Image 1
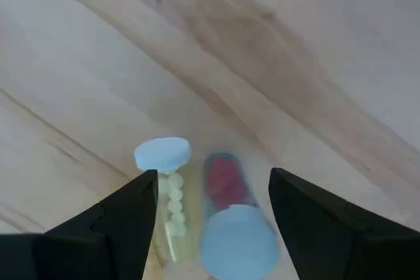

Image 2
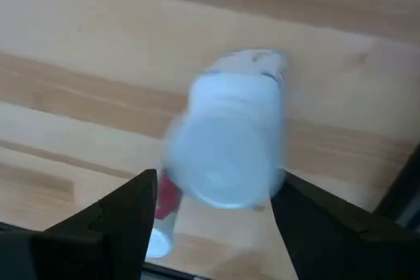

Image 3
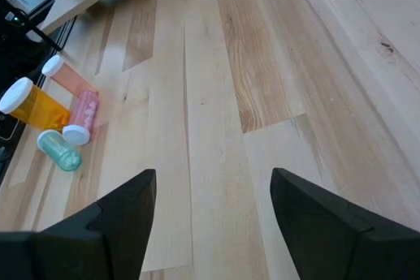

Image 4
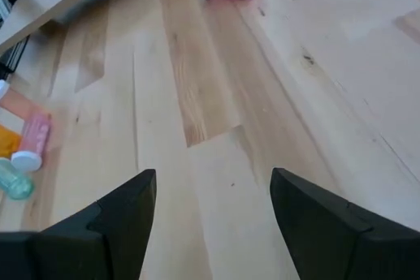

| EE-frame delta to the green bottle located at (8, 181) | 18.7cm left, 7.5cm down, 12.4cm forward |
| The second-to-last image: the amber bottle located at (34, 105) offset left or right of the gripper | 18.0cm left |
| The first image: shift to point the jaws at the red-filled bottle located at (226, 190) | 0.5cm right, 0.3cm down |
